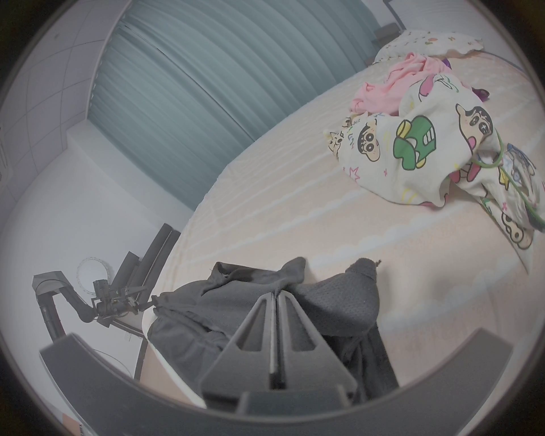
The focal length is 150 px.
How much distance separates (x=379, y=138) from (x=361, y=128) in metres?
0.047

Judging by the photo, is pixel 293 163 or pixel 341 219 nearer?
pixel 341 219

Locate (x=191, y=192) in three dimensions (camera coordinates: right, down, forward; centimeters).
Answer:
(-128.0, -40.3, 214.7)

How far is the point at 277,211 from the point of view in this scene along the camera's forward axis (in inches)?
11.14

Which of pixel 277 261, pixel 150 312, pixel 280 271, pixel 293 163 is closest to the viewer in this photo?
pixel 280 271

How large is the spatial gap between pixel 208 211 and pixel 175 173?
5.834 ft

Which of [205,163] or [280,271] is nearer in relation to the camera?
[280,271]

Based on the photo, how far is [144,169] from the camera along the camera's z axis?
178.8 cm

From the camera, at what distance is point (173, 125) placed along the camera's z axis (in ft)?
4.497

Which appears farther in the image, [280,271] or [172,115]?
[172,115]

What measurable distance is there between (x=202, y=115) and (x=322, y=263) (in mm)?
1822

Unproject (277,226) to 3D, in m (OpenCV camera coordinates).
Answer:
(0.009, 0.015, 0.255)

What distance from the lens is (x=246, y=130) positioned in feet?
4.586

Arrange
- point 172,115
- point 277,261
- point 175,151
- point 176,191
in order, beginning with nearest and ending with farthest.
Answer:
point 277,261 → point 172,115 → point 175,151 → point 176,191

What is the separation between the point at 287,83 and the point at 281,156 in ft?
3.791

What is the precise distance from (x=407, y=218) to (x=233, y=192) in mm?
554

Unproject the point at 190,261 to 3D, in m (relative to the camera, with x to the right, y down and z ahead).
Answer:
(-0.265, 0.141, 0.428)

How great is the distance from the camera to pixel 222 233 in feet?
1.278

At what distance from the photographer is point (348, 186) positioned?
19.9 cm

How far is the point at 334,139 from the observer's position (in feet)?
0.718

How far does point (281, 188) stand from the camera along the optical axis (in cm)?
33.1

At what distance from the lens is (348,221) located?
168 mm

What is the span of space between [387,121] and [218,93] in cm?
164.6
